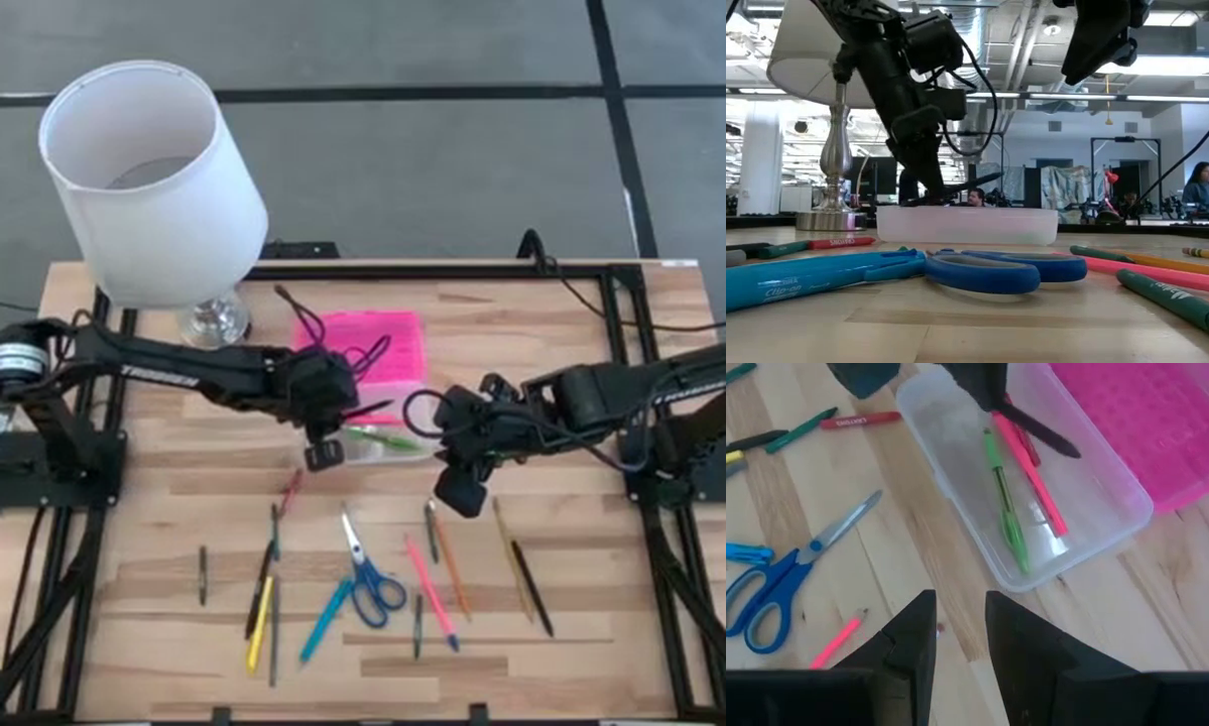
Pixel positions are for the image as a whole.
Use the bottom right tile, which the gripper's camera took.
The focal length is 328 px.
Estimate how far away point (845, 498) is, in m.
0.321
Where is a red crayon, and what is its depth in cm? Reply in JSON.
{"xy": [848, 421], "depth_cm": 33.4}
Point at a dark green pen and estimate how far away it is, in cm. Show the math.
Pixel: (797, 429)
Opposite edges: (766, 451), (836, 408)
Size in pixels = sqrt((836 - 766)^2 + (451 - 408)^2) = 82 px
Physical size ≈ 8.6 cm
Distance = focal length * physical size / size in pixels = 328 * 8.6 / 82 = 34.4 cm
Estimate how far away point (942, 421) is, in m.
0.323
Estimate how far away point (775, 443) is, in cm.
33.9
